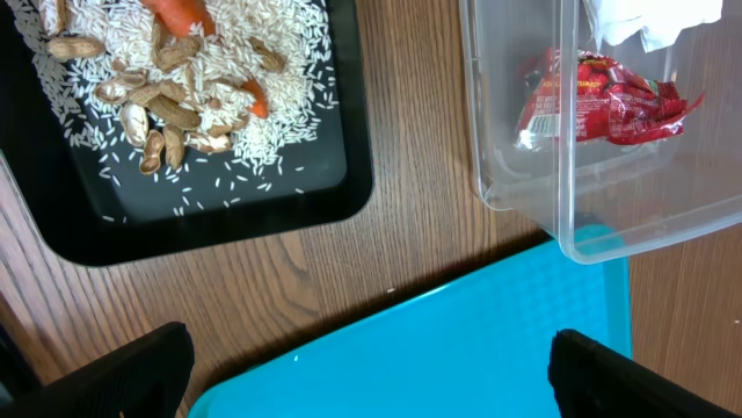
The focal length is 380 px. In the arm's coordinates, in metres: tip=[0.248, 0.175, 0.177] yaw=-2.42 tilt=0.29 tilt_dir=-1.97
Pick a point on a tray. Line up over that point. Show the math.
Tray: pixel (71, 197)
Going straight down, the gripper lands at: (304, 174)
Gap right in the picture ≈ -0.141 m
Gap up in the picture ≈ -0.004 m
Picture right, in the arm's axes = (cos(yaw), sin(yaw)) = (cos(-2.42), sin(-2.42)) = (-0.751, -0.661)
Picture up, in the arm's axes = (-sin(yaw), cos(yaw)) = (0.661, -0.751)
Move = gap right × picture right + gap up × picture up = -0.141 × (-0.751, -0.661) + (-0.004) × (0.661, -0.751) = (0.103, 0.096) m
Target = tip + move = (0.248, 0.175) + (0.103, 0.096) = (0.351, 0.271) m
Distance to move = √(0.103² + 0.096²) = 0.141 m
Lined up to begin with (within 0.02 m)? 0.141 ≥ 0.02, so no
